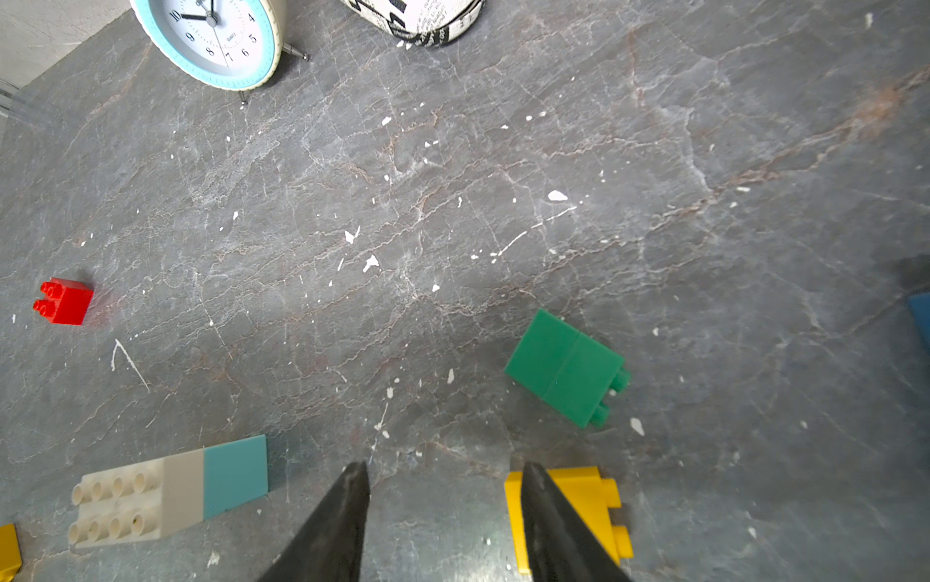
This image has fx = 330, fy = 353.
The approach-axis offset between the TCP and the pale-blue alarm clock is 20.8 centimeters.
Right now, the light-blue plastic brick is 15.4 centimeters from the gripper tips.
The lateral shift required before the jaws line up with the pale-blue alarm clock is 16.0 centimeters to the left.
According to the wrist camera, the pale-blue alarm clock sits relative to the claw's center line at 13.4 centimeters up.
